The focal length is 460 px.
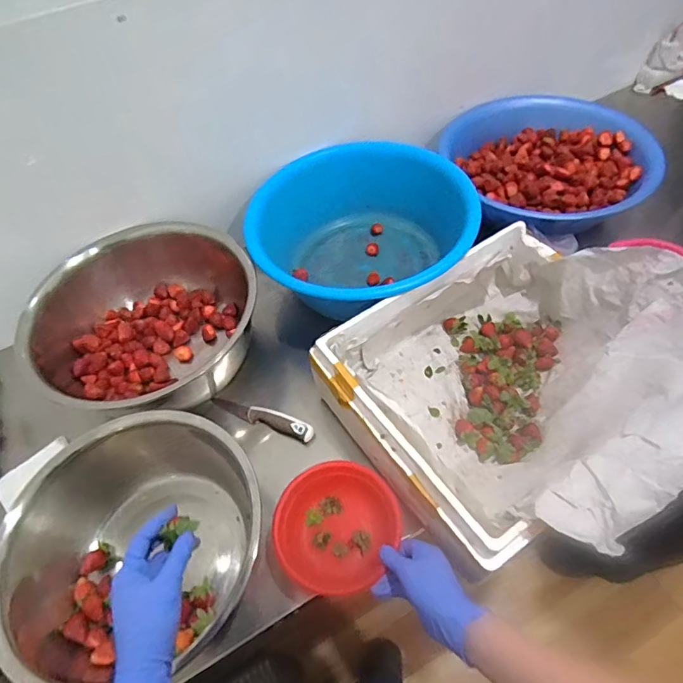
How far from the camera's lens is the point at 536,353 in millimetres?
727

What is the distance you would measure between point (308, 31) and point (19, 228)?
0.864 meters

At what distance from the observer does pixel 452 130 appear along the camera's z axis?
102.6cm

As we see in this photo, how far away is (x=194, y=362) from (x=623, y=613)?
1170 millimetres

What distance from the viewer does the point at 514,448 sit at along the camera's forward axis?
2.114 feet

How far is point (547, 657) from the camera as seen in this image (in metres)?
0.405

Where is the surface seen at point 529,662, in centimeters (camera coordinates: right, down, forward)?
(16.7, 28.5, 40.9)

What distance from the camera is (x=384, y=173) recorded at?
90.6 centimetres

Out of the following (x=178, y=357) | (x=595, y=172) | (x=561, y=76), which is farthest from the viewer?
(x=561, y=76)

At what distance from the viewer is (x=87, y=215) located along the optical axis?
1177 mm

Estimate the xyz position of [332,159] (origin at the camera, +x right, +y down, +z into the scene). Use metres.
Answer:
(-0.017, -0.351, 0.889)

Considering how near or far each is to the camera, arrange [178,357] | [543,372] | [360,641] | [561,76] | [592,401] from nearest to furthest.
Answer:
1. [592,401]
2. [543,372]
3. [178,357]
4. [360,641]
5. [561,76]

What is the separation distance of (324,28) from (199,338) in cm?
90.3

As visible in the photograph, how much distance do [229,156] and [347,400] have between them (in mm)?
1029

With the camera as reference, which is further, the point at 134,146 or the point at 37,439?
the point at 134,146

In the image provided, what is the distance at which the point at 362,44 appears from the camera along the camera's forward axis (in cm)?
123.6

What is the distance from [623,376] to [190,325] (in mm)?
696

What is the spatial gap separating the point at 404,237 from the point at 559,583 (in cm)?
91.6

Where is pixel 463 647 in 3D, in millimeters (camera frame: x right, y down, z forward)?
(116, 290, 437)

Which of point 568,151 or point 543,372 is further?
point 568,151

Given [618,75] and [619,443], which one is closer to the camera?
[619,443]

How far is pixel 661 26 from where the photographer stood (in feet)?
3.600

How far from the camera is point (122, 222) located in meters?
1.240
